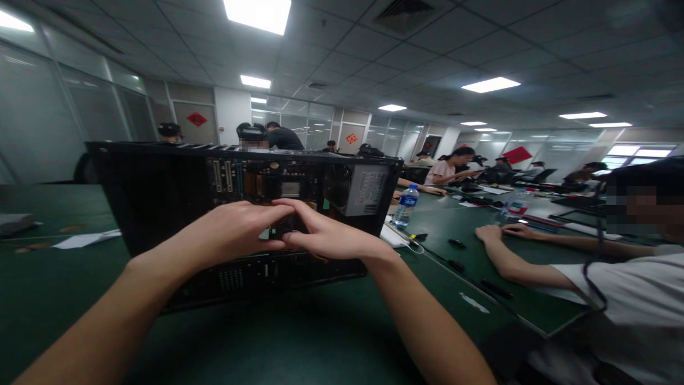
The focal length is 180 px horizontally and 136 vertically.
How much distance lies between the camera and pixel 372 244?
214 mm

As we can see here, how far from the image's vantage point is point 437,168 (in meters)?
2.24

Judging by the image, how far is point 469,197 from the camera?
4.875 ft

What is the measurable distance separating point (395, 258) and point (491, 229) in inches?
29.94

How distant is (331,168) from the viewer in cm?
41.5

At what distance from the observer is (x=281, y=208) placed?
0.719 feet

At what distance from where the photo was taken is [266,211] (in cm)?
20.4

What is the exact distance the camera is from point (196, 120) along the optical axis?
447.2cm

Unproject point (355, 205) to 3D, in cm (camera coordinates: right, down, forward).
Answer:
(2.5, 3.4, 34.7)

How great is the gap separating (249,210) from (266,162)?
224 mm

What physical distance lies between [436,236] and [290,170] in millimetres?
696

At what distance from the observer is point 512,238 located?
0.84 m

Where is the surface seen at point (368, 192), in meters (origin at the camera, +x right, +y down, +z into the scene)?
(0.048, 0.000, 0.346)

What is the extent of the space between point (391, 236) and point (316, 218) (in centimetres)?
45.9

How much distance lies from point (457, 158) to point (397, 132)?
622.0cm

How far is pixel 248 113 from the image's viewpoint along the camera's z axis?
461.8 cm

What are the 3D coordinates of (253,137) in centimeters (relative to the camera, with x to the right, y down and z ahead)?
(-52.1, -42.4, 97.4)
